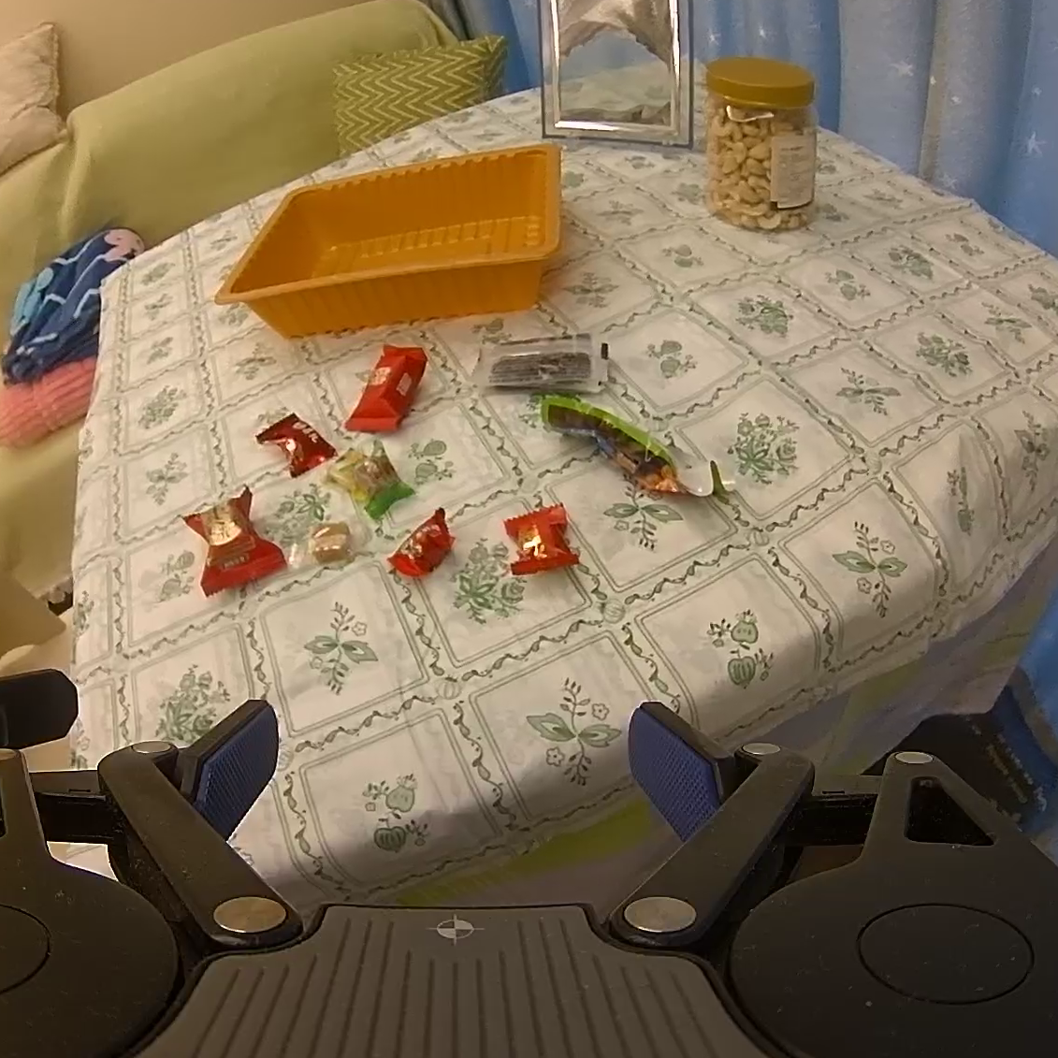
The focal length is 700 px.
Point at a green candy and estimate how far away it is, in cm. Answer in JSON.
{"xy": [373, 479], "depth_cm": 40.6}
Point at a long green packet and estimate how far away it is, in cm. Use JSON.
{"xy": [630, 443], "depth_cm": 36.9}
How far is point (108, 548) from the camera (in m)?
0.452
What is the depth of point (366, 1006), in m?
0.046
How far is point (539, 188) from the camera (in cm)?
57.3
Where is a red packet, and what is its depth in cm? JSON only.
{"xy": [389, 385], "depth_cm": 44.8}
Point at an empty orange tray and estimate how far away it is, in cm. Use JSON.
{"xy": [268, 292], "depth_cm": 49.4}
